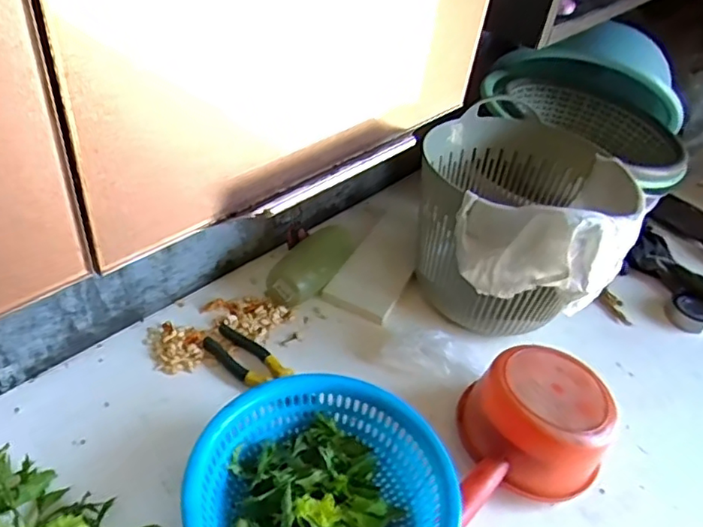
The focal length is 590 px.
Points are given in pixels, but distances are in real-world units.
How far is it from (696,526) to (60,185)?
748 mm

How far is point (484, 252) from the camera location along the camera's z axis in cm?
72.0

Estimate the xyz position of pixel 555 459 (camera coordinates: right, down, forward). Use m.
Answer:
(0.213, 0.207, 0.638)

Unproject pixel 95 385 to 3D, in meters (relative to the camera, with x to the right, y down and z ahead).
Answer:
(-0.319, 0.152, 0.715)

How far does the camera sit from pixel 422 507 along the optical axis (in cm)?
61.2

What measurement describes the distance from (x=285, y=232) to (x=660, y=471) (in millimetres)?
584

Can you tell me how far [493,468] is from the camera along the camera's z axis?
0.642 m

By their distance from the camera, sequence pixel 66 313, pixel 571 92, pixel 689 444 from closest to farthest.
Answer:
pixel 66 313, pixel 689 444, pixel 571 92

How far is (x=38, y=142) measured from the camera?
22.8 centimetres

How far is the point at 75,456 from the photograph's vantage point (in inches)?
25.24

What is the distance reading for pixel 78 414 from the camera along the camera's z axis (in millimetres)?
682

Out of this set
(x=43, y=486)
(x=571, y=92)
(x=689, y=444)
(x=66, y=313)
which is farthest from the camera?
(x=571, y=92)

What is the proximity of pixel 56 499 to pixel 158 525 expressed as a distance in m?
0.110

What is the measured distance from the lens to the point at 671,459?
74.9 cm

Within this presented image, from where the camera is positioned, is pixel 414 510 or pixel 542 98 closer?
pixel 414 510

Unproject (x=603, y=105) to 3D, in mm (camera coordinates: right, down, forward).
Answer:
(462, -291, 1123)

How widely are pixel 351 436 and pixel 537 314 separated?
30.1 centimetres

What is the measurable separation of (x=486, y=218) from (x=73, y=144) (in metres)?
0.530

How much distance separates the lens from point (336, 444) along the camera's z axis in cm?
66.9

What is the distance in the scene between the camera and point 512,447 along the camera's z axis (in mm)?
652

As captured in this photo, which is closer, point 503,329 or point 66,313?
point 66,313

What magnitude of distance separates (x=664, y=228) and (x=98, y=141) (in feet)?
3.433

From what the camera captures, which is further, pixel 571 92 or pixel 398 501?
pixel 571 92
